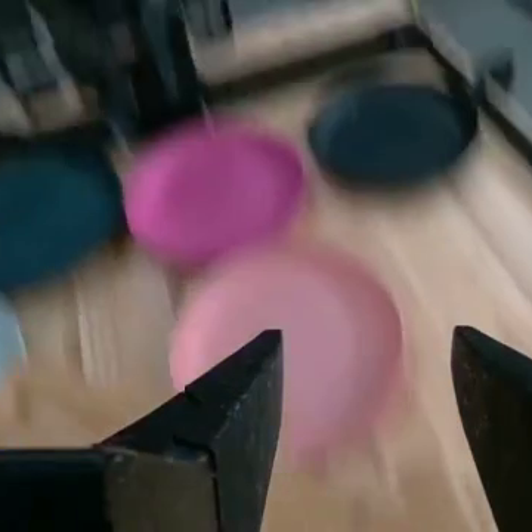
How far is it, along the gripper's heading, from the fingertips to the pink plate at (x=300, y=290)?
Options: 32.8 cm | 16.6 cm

32.8 cm

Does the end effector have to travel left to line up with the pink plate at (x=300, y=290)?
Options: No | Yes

Yes

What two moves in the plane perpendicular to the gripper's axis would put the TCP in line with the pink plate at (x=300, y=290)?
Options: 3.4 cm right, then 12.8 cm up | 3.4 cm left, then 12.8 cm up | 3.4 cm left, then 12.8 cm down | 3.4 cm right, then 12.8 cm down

3.4 cm left, then 12.8 cm down

